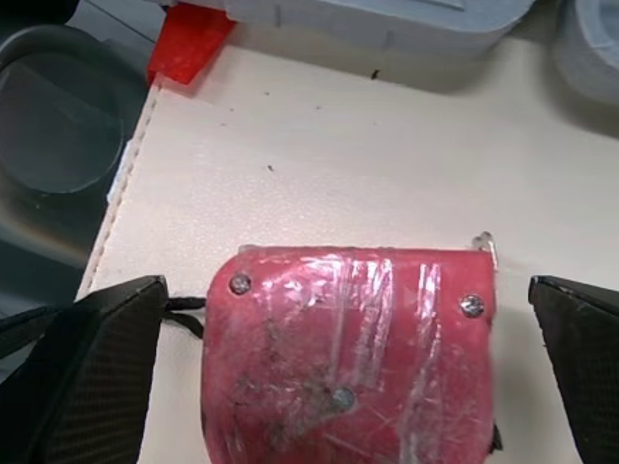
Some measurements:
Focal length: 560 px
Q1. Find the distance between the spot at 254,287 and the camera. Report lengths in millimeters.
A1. Roughly 103 mm.

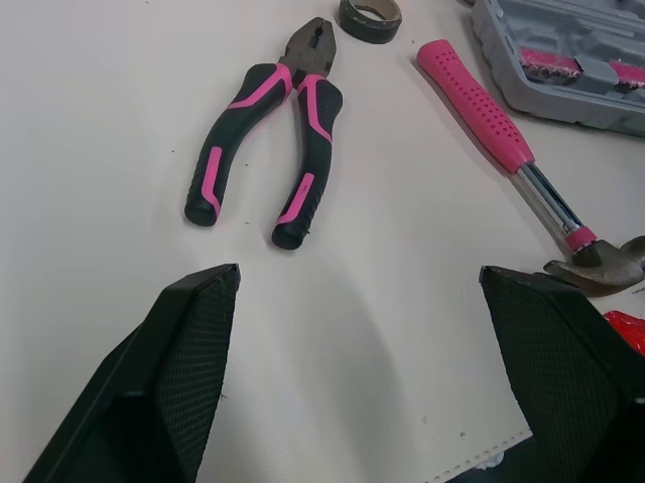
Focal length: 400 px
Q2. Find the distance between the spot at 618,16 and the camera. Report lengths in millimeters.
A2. Roughly 319 mm.

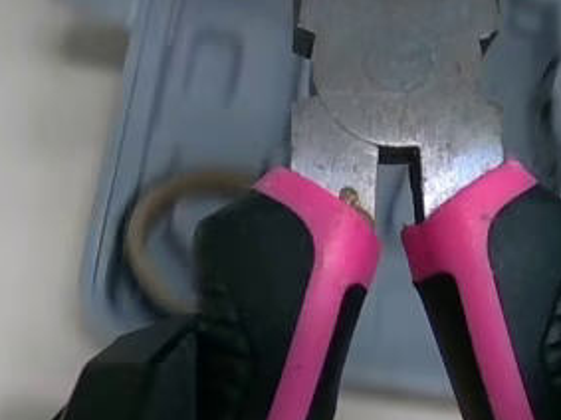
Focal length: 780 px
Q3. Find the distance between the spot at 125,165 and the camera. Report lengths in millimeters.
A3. Roughly 190 mm.

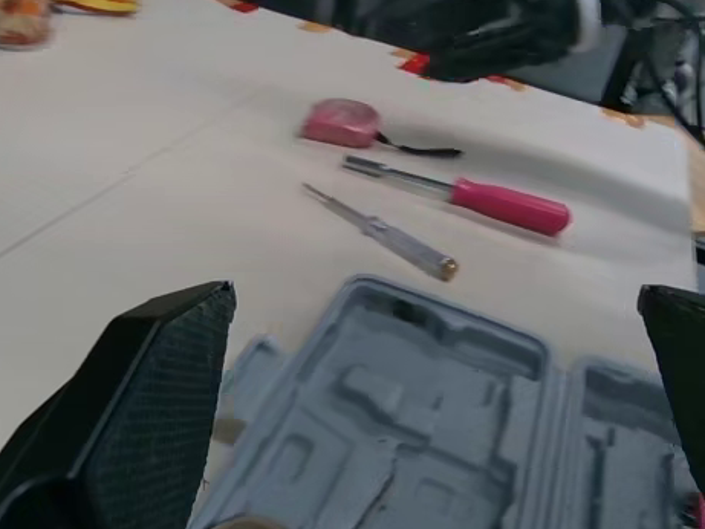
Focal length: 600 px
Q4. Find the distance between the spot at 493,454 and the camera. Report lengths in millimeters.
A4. Roughly 266 mm.

